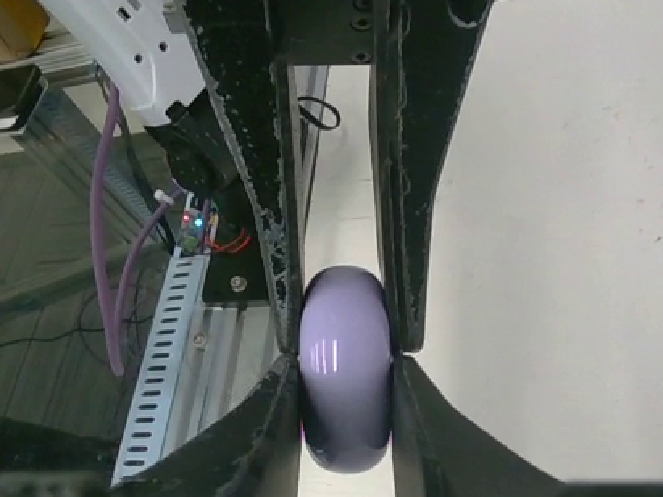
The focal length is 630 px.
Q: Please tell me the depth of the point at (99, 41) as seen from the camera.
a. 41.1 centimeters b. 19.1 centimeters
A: a. 41.1 centimeters
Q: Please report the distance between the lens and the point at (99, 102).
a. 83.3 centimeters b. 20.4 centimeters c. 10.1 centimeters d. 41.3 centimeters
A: a. 83.3 centimeters
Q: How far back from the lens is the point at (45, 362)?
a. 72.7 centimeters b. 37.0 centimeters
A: a. 72.7 centimeters
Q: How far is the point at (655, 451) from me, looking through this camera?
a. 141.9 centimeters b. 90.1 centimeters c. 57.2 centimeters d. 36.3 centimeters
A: d. 36.3 centimeters
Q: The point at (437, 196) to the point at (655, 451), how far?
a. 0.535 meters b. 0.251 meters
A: b. 0.251 meters
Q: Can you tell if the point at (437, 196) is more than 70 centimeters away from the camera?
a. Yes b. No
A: b. No
